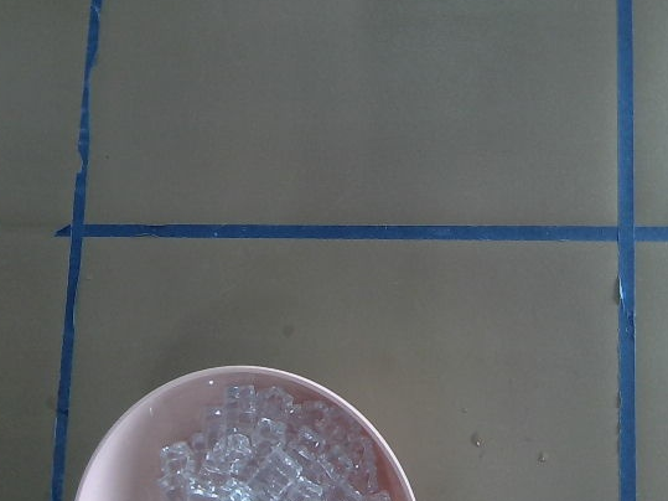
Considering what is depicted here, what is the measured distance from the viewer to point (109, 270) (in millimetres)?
450

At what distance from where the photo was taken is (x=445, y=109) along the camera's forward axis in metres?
0.414

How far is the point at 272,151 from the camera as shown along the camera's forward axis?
43.5cm

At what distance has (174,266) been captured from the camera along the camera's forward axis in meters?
0.440

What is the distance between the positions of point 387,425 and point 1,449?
11.83 inches

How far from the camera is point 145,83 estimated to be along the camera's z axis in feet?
1.516

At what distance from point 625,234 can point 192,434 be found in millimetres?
320

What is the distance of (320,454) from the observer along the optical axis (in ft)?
1.172

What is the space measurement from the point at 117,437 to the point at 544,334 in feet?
0.913

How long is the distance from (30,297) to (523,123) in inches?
15.65

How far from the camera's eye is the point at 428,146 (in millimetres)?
413

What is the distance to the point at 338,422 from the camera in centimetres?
35.9

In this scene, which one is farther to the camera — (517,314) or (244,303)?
(244,303)

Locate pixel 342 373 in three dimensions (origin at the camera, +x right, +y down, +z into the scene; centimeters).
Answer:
(0.6, 8.8, 40.6)

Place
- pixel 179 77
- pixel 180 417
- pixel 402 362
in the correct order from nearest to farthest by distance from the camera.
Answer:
pixel 180 417, pixel 402 362, pixel 179 77

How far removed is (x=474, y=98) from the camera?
0.411 m

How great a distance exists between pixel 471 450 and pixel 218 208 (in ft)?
0.828

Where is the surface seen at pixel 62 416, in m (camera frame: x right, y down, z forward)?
(-0.207, 0.127, 0.443)

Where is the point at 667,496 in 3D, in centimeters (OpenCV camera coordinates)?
(21.6, 16.0, 35.7)

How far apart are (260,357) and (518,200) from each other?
0.709 ft

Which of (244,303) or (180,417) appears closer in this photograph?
(180,417)

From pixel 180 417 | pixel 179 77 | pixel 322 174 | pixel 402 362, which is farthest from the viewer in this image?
pixel 179 77
